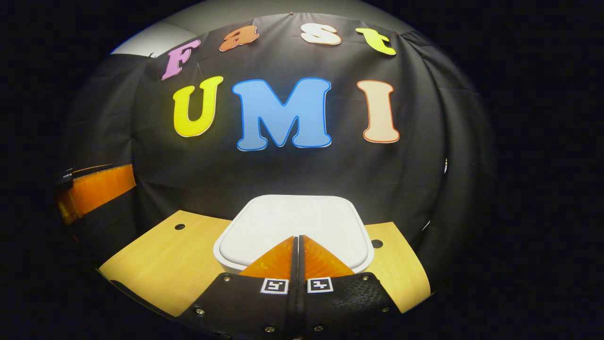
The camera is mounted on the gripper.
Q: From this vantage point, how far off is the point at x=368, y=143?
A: Depth: 501 mm.
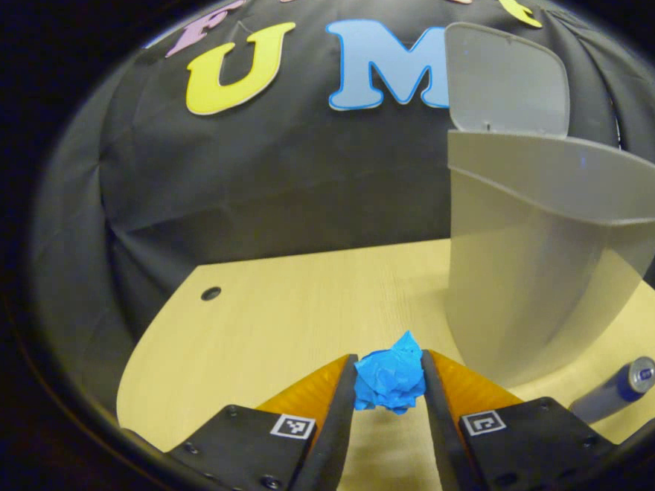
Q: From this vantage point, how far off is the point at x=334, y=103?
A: Depth: 400 mm.
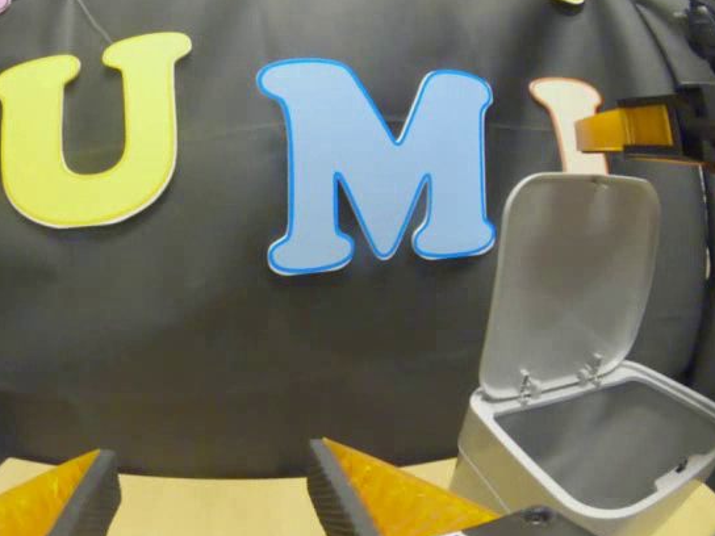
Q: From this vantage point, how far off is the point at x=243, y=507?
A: Depth: 516 mm.
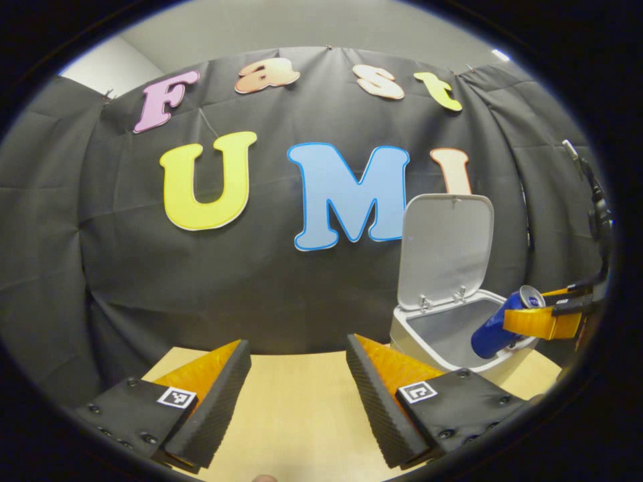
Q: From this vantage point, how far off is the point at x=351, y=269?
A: Depth: 625 mm.
